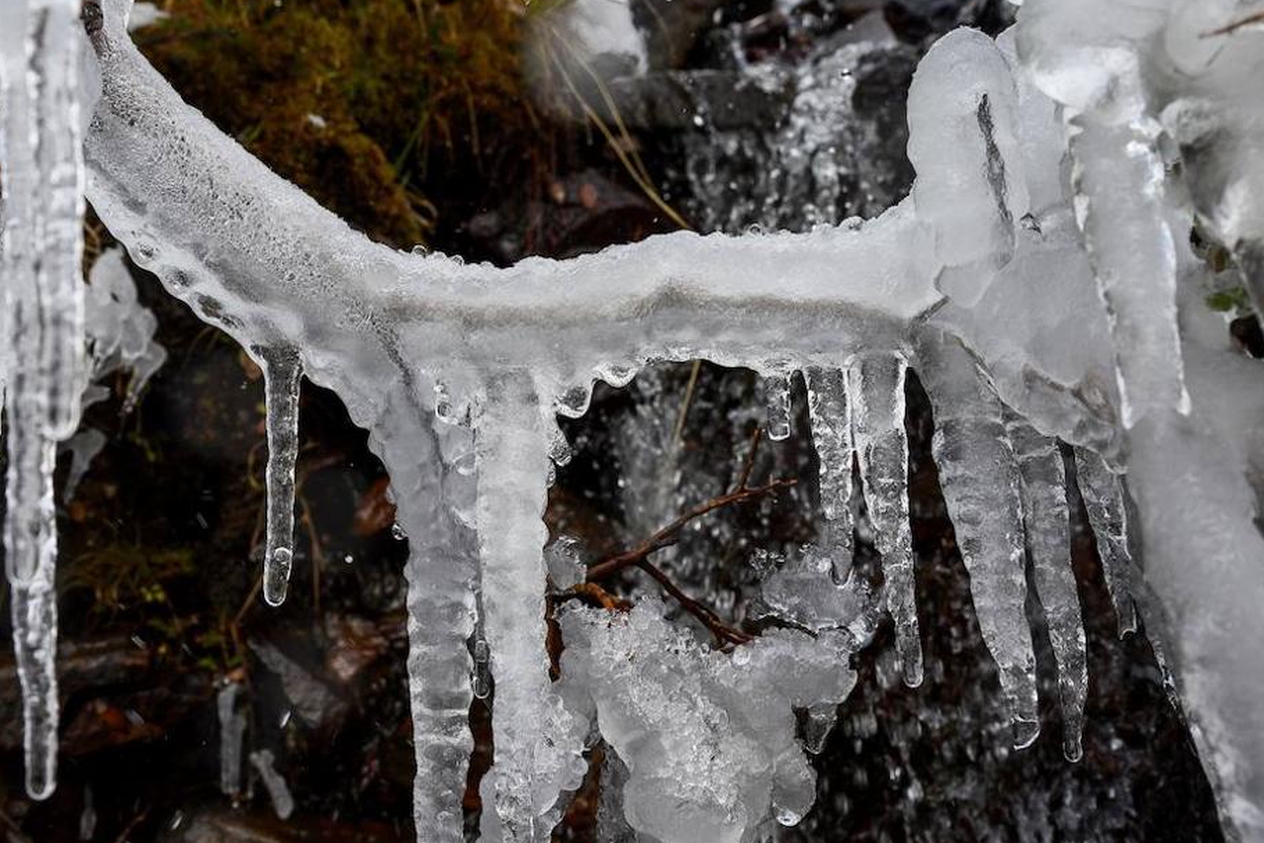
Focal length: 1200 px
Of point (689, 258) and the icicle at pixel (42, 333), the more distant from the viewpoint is point (689, 258).
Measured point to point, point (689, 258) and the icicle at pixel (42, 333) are 300 millimeters apart.
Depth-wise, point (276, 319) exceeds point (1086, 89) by 132 millimeters.
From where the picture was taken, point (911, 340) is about 622 millimeters away.
